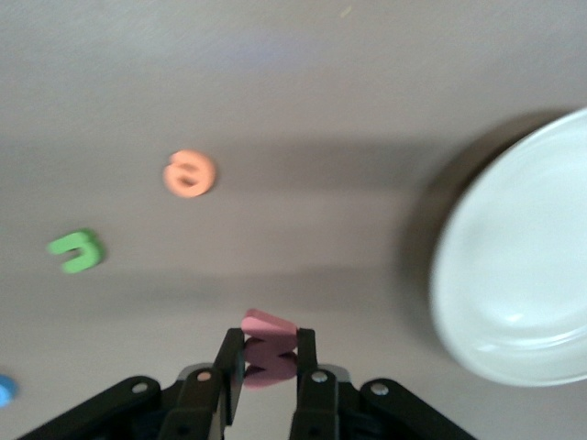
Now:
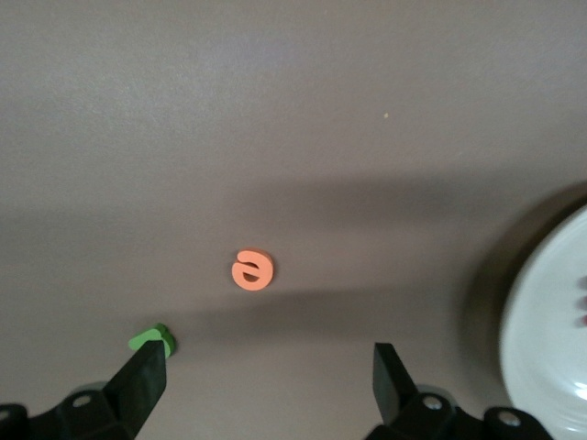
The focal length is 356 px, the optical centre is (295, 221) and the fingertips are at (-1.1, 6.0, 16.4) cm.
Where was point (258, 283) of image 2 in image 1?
[193, 190]
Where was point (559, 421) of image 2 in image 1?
[476, 344]
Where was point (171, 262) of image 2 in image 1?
[98, 158]
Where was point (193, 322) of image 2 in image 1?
[122, 227]
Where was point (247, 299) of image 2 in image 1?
[180, 205]
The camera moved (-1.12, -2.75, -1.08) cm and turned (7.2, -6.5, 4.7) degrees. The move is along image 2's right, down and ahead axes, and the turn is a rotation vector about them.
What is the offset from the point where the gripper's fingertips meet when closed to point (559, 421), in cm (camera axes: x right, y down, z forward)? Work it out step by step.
Same point in image 1: (476, 344)
Lens distortion: small
With the camera's turn undone = (476, 344) rotated by (-7.2, 6.5, -4.7) degrees = (555, 388)
Shift in y = 388 − 421 = -33 px
Pixels from centre = 388 − 221 = 167 px
Depth = (focal length × move down − pixels from centre × move ahead) / shift = (356 × (-2.75) − 167 × (-1.08)) / (-33) = (-979 − (-180.36)) / (-33) = -798.64 / (-33) = 24.2 cm
Right of the camera ≈ 18.1 cm
Down from the camera ≈ 13.7 cm
From the fingertips = (right, down, depth) − fingertips = (18.1, 13.7, 24.2) − (-1.1, 6.0, 16.4) = (19.2, 7.7, 7.8) cm
Between the fingers? no
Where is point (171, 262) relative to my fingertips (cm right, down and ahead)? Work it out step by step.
Same point in image 1: (98, 158)
Lens distortion: small
With the camera's turn undone = (98, 158) rotated by (-7.2, 6.5, -4.7) degrees = (147, 219)
Shift in y = 219 − 262 = -43 px
Pixels from centre = 219 − 221 = -2 px
Depth = (focal length × move down − pixels from centre × move ahead) / shift = (356 × (-2.75) − (-2) × (-1.08)) / (-43) = (-979 − 2.16) / (-43) = -981.16 / (-43) = 22.8 cm
Right of the camera = (x − centre x) × depth / focal length = (171 − 295) × 22.8 / 356 = -7.9 cm
Down from the camera = (y − centre y) × depth / focal length = (262 − 221) × 22.8 / 356 = 2.6 cm
From the fingertips = (right, down, depth) − fingertips = (-7.9, 2.6, 22.8) − (-1.1, 6.0, 16.4) = (-6.8, -3.4, 6.4) cm
Between the fingers? no
